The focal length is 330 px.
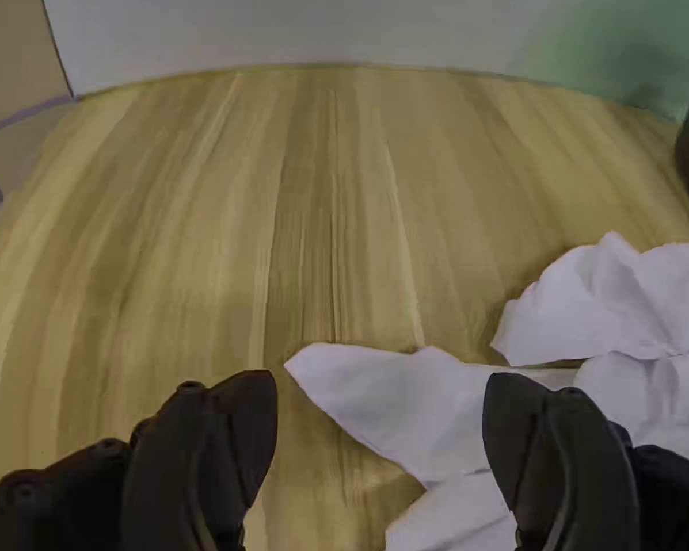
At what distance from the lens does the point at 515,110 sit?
304 millimetres

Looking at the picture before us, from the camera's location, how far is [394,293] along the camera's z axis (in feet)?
0.63

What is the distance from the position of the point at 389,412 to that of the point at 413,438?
18 millimetres

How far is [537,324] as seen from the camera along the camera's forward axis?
0.17 m

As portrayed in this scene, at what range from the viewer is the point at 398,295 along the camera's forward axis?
191 millimetres

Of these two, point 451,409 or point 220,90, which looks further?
point 220,90

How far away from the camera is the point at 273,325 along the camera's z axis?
18.1 centimetres

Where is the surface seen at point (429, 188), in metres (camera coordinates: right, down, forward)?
(0.064, -0.066, 0.236)

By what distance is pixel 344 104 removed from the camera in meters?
0.29

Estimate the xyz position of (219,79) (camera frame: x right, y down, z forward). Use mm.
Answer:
(-155, -223, 323)

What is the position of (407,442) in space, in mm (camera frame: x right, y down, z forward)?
(29, 83, 148)

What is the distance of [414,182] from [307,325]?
5.37 inches

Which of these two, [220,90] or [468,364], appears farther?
[220,90]

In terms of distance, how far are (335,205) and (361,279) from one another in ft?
0.20

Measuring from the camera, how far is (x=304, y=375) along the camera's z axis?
0.16 meters

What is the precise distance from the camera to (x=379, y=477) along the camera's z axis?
5.58 inches

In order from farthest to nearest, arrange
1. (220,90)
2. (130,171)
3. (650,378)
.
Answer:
(220,90)
(130,171)
(650,378)

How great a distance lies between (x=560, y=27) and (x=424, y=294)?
0.42 m

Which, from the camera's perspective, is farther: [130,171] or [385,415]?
[130,171]

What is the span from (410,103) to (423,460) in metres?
0.31

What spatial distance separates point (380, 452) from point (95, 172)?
324mm

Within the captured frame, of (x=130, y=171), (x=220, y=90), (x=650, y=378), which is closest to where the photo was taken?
(x=650, y=378)

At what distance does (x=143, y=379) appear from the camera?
0.532ft
